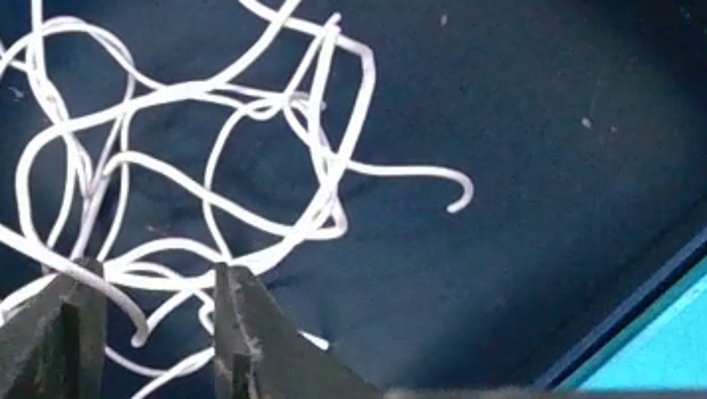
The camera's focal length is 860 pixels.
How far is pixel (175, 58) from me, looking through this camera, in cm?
23.9 cm.
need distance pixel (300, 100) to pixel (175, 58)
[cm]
3.9 cm.
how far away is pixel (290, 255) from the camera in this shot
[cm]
23.3 cm.
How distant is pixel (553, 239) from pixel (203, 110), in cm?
9.7 cm.
